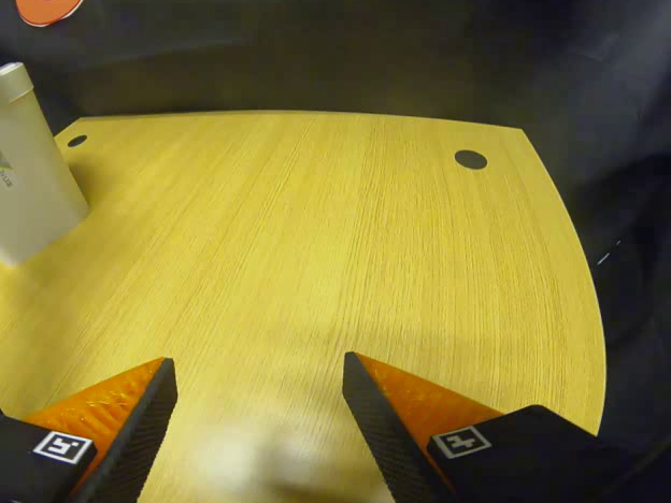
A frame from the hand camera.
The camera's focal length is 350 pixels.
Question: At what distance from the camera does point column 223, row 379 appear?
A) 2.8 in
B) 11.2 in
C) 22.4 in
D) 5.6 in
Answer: B

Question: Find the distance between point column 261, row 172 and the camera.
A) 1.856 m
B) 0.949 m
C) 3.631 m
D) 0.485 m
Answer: D

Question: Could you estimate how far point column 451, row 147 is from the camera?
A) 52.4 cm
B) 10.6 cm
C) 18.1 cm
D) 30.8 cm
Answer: A

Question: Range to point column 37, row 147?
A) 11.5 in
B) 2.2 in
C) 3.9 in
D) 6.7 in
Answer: A

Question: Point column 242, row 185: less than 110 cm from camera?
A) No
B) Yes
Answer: B

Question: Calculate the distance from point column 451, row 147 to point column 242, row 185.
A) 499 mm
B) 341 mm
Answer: B

